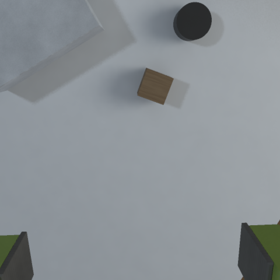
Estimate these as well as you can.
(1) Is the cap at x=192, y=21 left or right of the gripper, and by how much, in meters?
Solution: 0.078 meters right
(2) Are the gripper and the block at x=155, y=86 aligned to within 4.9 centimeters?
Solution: yes
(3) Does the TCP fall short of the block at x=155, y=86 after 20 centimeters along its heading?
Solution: yes
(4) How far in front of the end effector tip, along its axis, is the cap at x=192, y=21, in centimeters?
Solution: 30.7 centimeters
